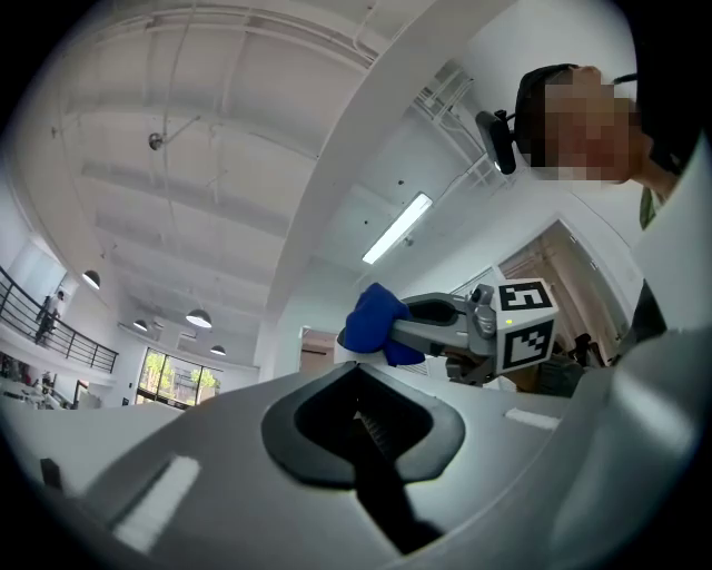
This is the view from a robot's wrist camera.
Operator: Roughly how far is the spot at (x=372, y=220) from the spot at (x=210, y=288) in the actual scene, in m? Round it. Answer in JSON.
Robot: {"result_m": 3.9}
Operator: Locate the cloth with one point. Answer in JSON.
Robot: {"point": [373, 324]}
Operator: What's the range from the camera to the spot at (x=234, y=204), in m? Round it. Answer in JSON.
Robot: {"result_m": 2.1}
